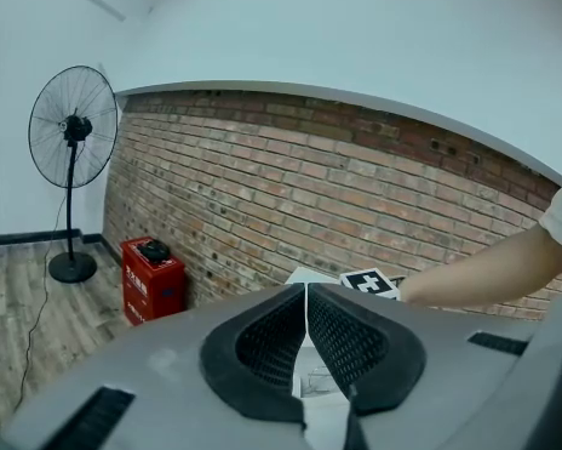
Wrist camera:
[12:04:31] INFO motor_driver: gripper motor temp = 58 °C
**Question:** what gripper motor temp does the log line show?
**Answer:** the log shows a gripper motor temp of 58 °C.

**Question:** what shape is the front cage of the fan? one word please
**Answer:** round

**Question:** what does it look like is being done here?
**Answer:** someone seems to be reaching out to handle a white item with a black and white marker pattern on it, near the gripper.

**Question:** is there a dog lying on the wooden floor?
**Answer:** no, there's no dog on the floor.

**Question:** Tell me whether point (218, 169) is closer to the camera than the brick wall at (310, 189). Write 1 for yes and 0 for no.
**Answer:** 0

**Question:** Looking at this photo, what's the depth of the red box at (150, 279)?
**Answer:** The depth is 74.3 centimetres.

**Question:** I'd like the distance from the camera to point (156, 289).
**Answer:** Roughly 78.1 centimetres.

**Question:** Say which is nearer to the lens: point (357, 47) or point (258, 278).
**Answer:** Point (357, 47) is nearer the lens.

